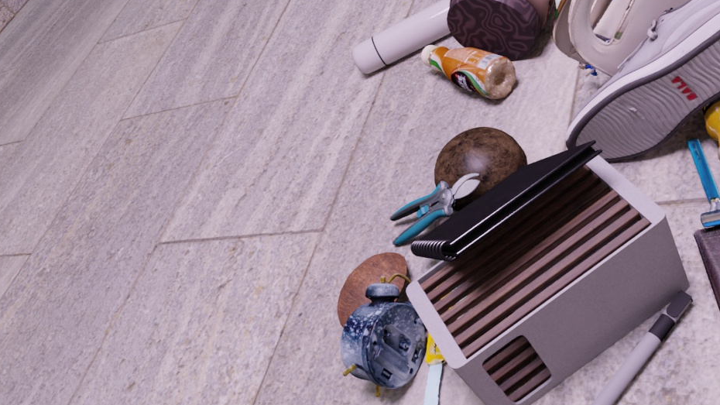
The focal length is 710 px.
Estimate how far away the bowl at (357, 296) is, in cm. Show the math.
Edge pixels: (337, 305), (407, 264)
Real span ~ 9.6 cm
Span in pixels = sqrt((407 - 337)**2 + (305 - 264)**2) = 81 px
Distance = focal length * real span / span in pixels = 710 * 9.6 / 81 = 84.1 cm
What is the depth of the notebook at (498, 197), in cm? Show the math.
Edge pixels: (423, 257), (593, 141)
Real span ~ 21.0 cm
Span in pixels = sqrt((593 - 423)**2 + (257 - 141)**2) = 206 px
Distance = focal length * real span / span in pixels = 710 * 21.0 / 206 = 72.4 cm
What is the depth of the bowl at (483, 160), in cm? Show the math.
Edge pixels: (437, 183), (508, 134)
Real span ~ 10.8 cm
Span in pixels = sqrt((508 - 437)**2 + (183 - 134)**2) = 86 px
Distance = focal length * real span / span in pixels = 710 * 10.8 / 86 = 89.2 cm
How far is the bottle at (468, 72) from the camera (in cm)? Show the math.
Edge pixels: (420, 55), (516, 83)
Real span ~ 14.2 cm
Span in pixels = sqrt((516 - 420)**2 + (83 - 55)**2) = 100 px
Distance = focal length * real span / span in pixels = 710 * 14.2 / 100 = 100.8 cm
